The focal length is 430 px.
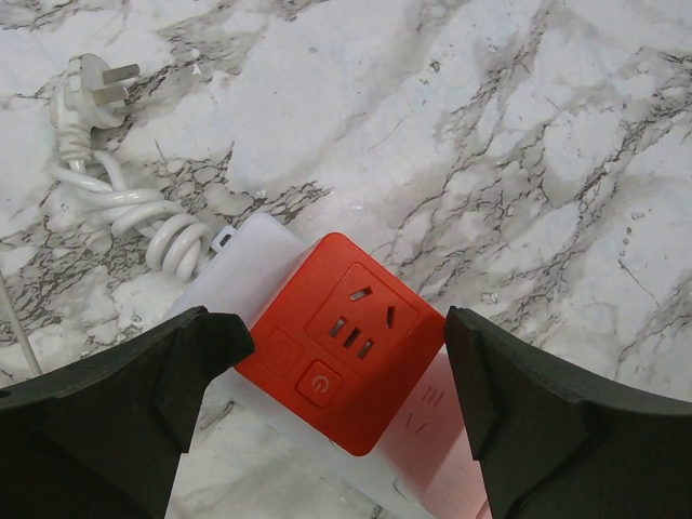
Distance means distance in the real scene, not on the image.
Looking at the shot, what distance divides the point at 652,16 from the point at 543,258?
0.194 m

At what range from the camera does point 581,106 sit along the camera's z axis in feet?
0.912

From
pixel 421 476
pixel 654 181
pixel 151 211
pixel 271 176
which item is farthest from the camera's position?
pixel 654 181

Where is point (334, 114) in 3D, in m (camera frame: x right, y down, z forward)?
(-0.009, -0.087, 0.244)

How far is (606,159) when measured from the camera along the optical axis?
0.280 meters

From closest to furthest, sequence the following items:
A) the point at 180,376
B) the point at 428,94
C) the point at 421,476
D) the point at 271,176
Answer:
1. the point at 180,376
2. the point at 421,476
3. the point at 271,176
4. the point at 428,94

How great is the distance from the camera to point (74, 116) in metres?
0.215

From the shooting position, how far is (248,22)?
0.773 feet

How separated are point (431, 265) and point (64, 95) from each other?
21.6 cm

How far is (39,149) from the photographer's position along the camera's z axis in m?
0.211

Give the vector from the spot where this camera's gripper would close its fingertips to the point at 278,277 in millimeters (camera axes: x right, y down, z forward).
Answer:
(-25, -13, 38)

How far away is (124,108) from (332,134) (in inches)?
4.36

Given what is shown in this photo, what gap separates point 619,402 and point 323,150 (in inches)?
7.93

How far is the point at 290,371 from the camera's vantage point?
5.72 inches

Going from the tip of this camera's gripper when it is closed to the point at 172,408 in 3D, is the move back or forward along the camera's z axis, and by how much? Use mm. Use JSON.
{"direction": "back", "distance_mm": 34}

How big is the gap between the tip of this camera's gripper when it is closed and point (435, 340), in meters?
0.039

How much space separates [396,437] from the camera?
0.170 m

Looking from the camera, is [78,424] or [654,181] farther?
[654,181]

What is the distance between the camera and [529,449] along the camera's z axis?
87mm

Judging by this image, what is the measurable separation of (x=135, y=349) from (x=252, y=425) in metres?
0.141

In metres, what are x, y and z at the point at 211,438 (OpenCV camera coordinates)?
(-0.073, 0.091, 0.222)

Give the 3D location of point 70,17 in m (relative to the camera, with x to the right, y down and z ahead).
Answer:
(-0.144, -0.128, 0.217)

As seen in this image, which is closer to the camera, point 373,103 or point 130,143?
point 130,143

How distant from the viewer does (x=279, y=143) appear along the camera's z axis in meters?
0.236

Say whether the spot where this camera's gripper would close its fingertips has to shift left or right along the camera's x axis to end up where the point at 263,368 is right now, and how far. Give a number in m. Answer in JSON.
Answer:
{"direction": "left", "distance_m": 0.023}

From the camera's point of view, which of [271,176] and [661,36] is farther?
[661,36]

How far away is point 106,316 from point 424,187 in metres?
0.187
